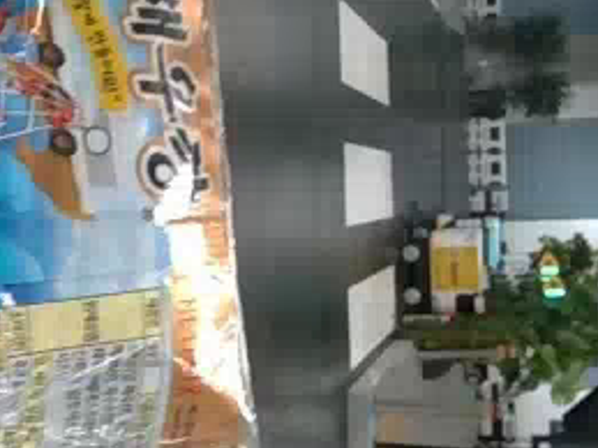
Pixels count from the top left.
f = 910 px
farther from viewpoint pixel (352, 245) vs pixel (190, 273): pixel (352, 245)
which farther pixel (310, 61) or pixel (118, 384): pixel (310, 61)
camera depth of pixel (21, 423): 17.7 centimeters
